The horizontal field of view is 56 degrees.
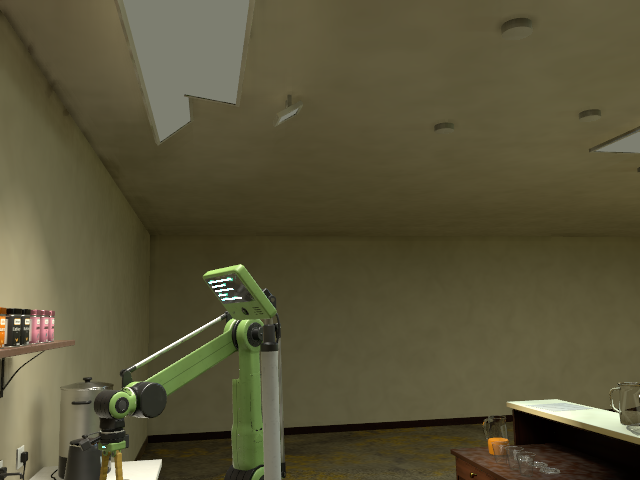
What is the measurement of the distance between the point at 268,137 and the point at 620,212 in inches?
206.33

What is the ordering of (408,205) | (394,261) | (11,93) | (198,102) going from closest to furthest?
(11,93) < (198,102) < (408,205) < (394,261)

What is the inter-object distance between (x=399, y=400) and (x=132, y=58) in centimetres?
725.1

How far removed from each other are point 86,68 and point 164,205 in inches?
135.83

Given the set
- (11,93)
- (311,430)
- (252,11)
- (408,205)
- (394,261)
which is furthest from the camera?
(394,261)

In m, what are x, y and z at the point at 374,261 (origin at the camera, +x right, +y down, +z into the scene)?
(0.810, 0.319, 8.860)

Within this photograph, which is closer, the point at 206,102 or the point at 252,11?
the point at 252,11

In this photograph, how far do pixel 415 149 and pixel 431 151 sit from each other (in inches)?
5.62

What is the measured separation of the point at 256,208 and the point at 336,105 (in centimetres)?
322.2

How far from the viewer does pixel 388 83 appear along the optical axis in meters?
3.106

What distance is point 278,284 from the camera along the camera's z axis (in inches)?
336.66

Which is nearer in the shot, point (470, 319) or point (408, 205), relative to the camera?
point (408, 205)

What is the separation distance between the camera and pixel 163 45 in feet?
7.962

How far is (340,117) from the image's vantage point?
11.863ft

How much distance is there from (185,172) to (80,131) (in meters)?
1.199

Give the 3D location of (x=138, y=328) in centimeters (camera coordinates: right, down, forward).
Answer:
(-210.9, 102.8, 693.0)

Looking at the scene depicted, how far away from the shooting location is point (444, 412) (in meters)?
8.752

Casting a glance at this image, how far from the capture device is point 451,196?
6.093 metres

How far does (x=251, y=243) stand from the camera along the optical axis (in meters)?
8.558

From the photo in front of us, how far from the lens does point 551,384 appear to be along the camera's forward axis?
9.120 metres

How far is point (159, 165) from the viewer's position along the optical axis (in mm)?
4628

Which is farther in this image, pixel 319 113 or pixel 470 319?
pixel 470 319

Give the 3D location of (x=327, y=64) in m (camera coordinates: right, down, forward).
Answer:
(0.036, -0.841, 2.857)
